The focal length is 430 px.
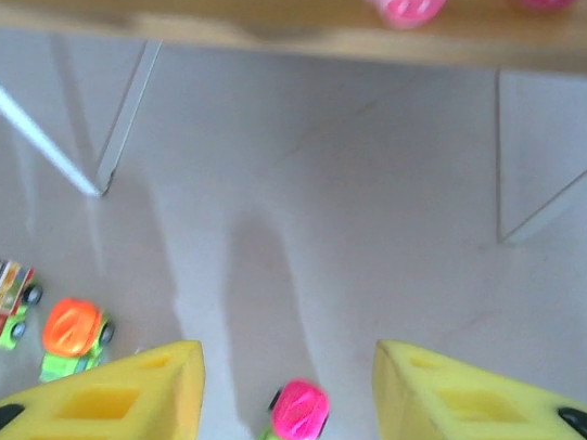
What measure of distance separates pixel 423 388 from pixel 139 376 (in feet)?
0.157

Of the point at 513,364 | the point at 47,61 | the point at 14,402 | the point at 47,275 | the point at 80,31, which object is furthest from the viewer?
the point at 47,61

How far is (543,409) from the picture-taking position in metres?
0.065

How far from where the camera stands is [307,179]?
0.981ft

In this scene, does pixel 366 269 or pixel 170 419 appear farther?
pixel 366 269

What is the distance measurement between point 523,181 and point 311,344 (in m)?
0.179

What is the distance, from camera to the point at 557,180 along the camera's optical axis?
29.0cm

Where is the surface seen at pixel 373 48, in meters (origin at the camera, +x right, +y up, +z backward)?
(0.027, 0.058, -0.142)

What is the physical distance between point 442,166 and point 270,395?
188mm

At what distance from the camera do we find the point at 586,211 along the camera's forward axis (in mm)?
282

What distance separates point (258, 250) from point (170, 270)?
2.32 inches

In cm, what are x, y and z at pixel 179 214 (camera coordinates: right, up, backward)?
(-7.9, 0.4, -29.4)

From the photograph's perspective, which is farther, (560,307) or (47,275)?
(47,275)

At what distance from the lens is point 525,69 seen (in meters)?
0.141

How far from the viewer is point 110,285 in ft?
0.906

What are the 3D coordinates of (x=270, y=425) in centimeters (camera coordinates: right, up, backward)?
(-1.2, -10.7, -22.3)

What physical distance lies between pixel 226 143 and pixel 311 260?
0.109 meters

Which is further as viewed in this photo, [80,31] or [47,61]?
[47,61]

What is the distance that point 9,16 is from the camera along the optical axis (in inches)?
6.06

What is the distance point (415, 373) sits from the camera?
7.5 cm

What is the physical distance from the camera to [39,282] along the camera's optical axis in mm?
279

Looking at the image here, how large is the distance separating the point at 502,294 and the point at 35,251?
307mm

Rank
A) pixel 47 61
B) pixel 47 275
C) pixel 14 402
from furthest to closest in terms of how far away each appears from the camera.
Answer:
pixel 47 61 > pixel 47 275 > pixel 14 402
